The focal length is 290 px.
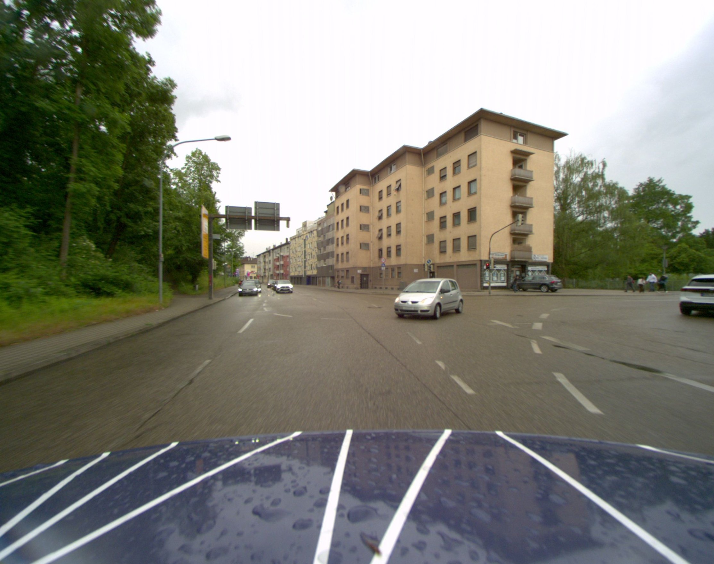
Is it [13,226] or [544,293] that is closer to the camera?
[13,226]

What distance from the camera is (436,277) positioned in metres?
36.0

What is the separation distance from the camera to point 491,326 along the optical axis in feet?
33.8

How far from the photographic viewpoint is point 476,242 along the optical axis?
3017cm

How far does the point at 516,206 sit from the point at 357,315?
26.2 metres

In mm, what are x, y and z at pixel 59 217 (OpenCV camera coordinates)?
(-15996, -3470, 15286)

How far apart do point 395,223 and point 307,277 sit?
4237 cm

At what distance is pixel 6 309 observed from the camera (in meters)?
9.10

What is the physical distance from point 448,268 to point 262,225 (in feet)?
70.2

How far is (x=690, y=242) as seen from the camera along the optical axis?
3079 inches

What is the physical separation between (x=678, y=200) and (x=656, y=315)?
98.1m

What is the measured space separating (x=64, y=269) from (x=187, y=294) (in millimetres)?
13200

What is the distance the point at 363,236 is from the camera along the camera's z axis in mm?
45370

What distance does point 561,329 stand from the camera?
32.1 feet

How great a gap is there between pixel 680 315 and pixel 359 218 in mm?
38184

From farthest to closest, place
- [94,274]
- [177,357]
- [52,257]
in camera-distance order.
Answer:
1. [52,257]
2. [94,274]
3. [177,357]

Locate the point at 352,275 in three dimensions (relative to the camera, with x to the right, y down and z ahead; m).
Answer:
(-0.75, -1.05, 43.96)

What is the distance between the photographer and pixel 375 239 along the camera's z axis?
4464 cm

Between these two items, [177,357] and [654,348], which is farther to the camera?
[654,348]

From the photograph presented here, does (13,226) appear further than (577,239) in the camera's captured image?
No

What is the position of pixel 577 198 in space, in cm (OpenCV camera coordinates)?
(3172, -1192, 4291)

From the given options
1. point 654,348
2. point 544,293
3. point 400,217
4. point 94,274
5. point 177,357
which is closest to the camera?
point 177,357

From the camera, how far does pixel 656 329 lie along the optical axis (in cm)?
988
